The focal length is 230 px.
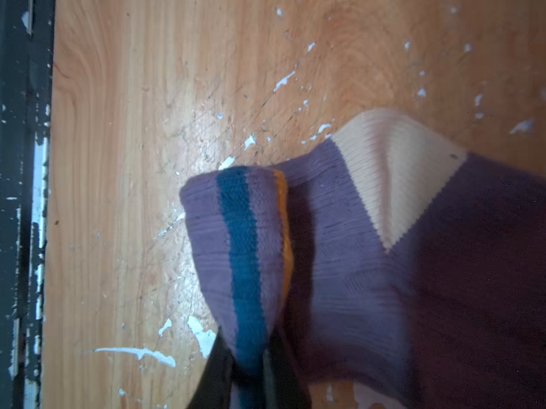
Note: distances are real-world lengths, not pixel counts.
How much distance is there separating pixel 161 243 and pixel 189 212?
0.049 metres

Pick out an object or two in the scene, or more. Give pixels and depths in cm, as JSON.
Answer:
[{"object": "purple sock", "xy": [352, 248], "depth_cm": 10.3}]

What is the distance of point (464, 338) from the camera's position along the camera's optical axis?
0.098 meters

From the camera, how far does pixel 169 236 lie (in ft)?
0.385

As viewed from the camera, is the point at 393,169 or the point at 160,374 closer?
the point at 393,169

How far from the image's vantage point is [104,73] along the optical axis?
121 mm

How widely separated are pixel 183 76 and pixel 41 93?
0.328ft

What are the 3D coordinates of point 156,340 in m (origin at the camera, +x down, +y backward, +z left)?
(0.068, -0.119, 0.062)

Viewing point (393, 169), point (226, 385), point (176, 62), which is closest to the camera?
point (226, 385)

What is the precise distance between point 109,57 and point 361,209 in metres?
0.155

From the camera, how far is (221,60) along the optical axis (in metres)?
0.114

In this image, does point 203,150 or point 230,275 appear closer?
point 230,275

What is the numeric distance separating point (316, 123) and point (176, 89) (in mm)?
75

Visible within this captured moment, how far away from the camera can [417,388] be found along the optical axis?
9.9 centimetres

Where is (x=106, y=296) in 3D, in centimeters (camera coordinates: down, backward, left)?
(4.9, -12.2, 9.5)

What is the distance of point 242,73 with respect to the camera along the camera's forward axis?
113 millimetres

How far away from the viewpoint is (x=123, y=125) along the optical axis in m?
0.120

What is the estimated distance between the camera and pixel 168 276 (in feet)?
0.386
